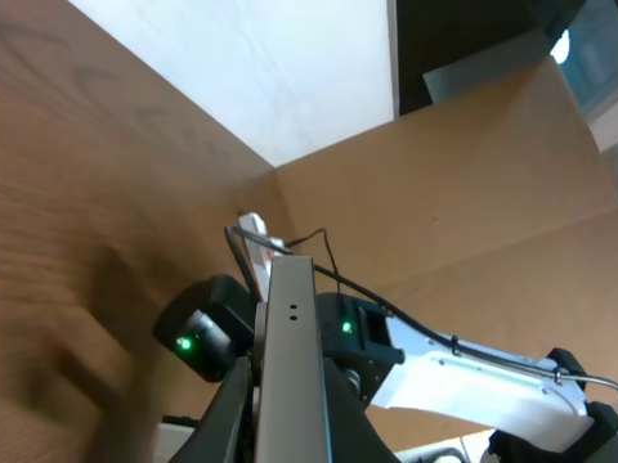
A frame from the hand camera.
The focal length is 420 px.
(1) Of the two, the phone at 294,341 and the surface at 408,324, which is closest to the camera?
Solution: phone at 294,341
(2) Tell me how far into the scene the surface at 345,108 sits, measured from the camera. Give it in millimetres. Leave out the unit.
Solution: 986
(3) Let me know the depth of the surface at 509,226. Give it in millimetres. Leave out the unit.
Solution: 1023
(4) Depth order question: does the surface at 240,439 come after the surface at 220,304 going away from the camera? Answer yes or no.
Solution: no
